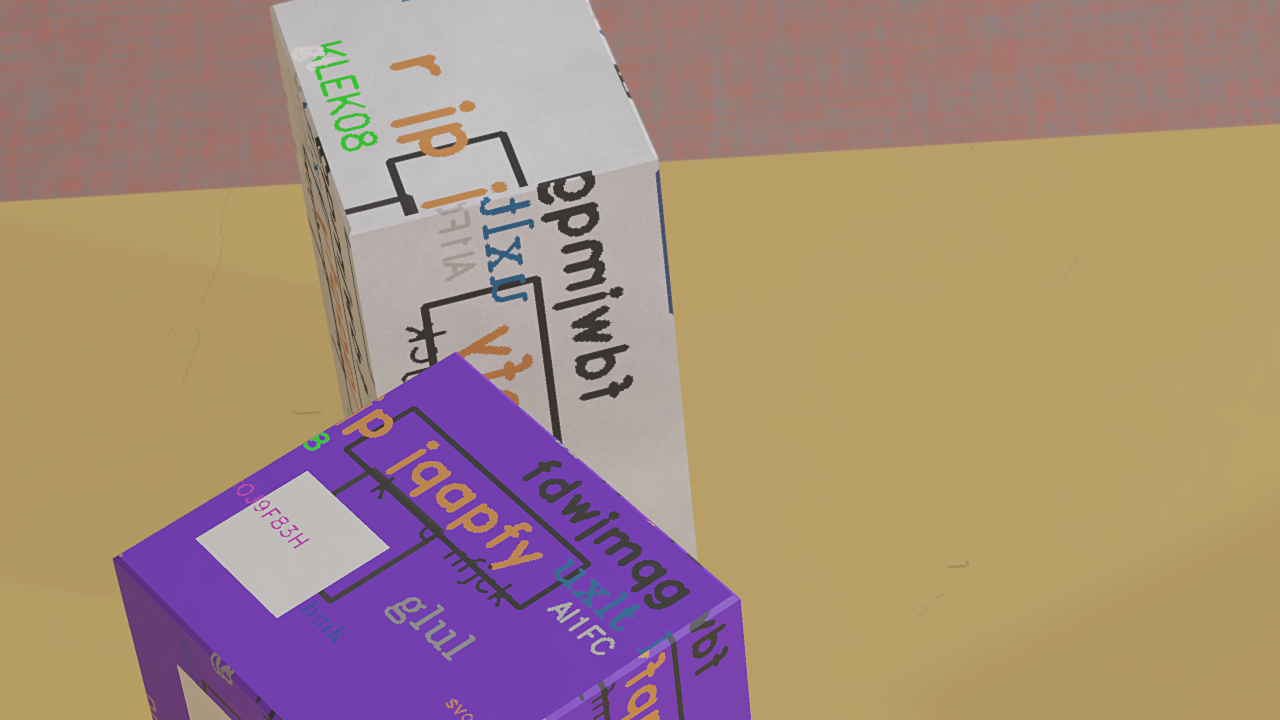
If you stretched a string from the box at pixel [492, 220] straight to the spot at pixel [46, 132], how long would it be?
~59.6 inches.
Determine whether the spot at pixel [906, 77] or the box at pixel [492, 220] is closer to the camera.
The box at pixel [492, 220].
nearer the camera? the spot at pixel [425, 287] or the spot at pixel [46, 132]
The spot at pixel [425, 287].
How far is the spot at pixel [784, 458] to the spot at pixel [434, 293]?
~5.1 inches.
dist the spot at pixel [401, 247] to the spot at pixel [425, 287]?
~0.5 inches.
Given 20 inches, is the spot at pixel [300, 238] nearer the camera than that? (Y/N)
N.
